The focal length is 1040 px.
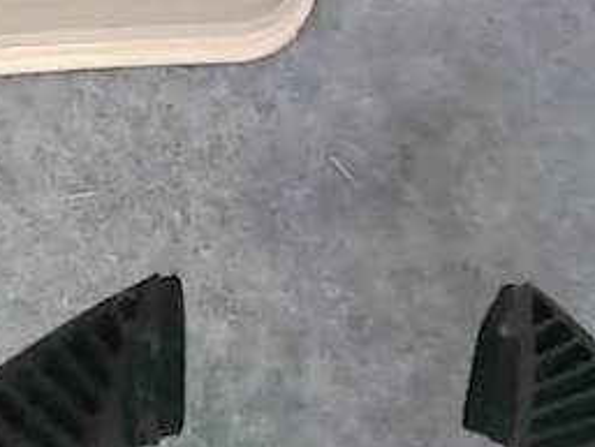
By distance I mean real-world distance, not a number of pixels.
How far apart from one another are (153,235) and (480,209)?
70 millimetres

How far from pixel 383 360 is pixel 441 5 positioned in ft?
0.259

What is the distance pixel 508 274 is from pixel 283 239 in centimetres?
4.8

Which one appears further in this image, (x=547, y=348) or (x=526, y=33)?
(x=526, y=33)

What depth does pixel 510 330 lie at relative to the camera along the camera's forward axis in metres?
0.124

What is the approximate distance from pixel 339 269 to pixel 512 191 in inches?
1.64

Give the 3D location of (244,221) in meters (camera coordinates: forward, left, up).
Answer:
(0.221, 0.011, 0.001)

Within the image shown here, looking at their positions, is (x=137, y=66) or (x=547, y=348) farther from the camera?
(x=137, y=66)

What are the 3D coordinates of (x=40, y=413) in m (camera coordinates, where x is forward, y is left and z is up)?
(0.105, 0.026, -0.019)

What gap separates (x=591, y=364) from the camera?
0.379 ft

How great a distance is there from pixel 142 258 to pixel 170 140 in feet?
0.085

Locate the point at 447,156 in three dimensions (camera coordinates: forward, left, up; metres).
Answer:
(0.227, -0.033, 0.015)

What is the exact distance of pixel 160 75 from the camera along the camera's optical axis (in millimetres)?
223

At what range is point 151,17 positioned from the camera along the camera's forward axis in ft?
0.647

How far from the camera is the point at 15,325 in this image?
214 millimetres

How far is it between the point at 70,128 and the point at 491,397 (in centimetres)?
12.6

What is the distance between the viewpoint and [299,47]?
0.227 meters

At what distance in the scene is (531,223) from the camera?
0.227 meters

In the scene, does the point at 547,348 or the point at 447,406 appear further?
the point at 447,406

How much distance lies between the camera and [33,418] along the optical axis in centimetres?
10.4

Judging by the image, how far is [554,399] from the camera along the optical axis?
0.111m
